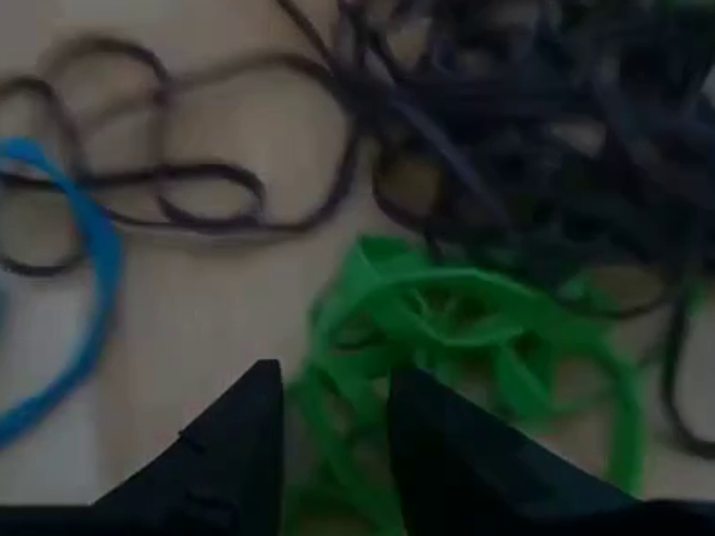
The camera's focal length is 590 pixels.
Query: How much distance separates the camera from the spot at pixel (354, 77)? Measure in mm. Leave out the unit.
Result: 148
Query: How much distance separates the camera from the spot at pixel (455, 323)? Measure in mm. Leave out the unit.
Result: 113
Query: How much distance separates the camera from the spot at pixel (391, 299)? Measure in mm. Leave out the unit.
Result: 112
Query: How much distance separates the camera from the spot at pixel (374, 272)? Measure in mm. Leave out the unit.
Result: 116
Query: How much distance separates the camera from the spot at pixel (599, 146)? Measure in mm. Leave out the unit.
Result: 135
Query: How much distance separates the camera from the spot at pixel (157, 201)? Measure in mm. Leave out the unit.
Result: 131
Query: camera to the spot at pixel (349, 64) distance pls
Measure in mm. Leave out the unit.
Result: 151
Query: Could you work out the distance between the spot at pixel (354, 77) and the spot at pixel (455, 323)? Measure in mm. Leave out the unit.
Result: 70
